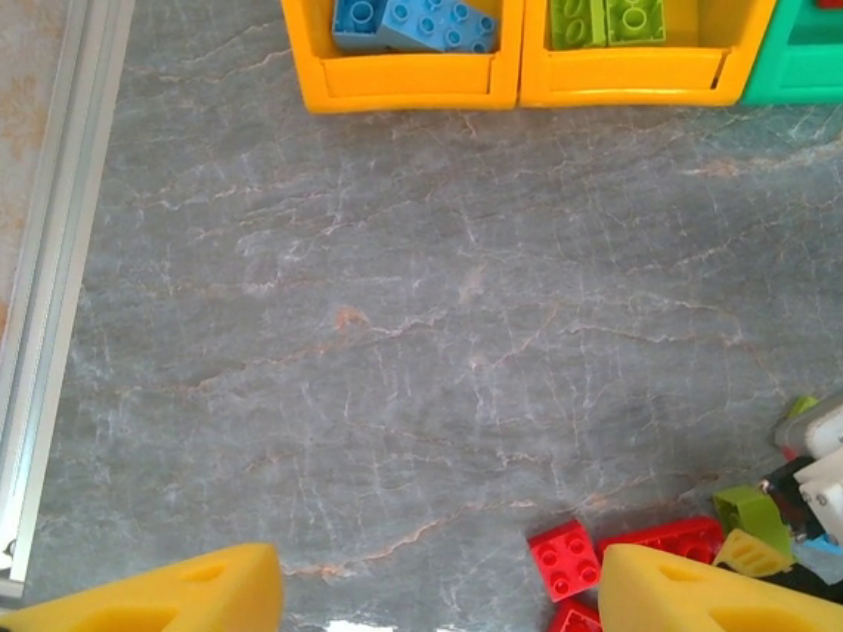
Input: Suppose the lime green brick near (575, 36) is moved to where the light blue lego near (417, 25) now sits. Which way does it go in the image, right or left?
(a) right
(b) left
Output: (b) left
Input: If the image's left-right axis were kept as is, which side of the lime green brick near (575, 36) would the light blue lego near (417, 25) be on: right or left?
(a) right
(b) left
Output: (b) left
